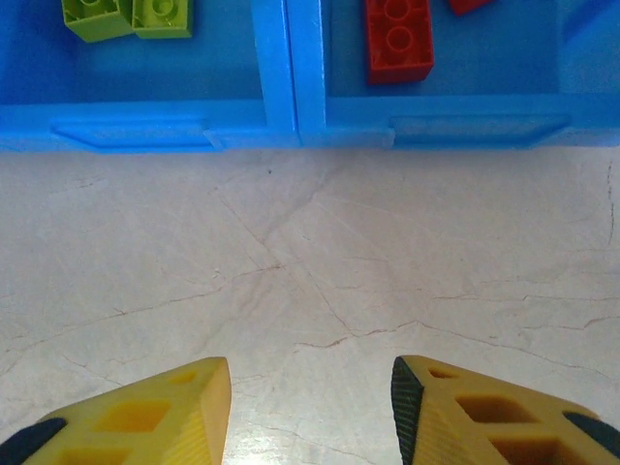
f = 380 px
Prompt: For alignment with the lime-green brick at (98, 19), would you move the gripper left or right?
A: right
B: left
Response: B

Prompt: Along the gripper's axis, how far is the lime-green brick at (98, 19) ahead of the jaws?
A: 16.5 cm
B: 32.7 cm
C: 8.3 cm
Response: A

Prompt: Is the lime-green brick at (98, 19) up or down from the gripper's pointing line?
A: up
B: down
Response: A

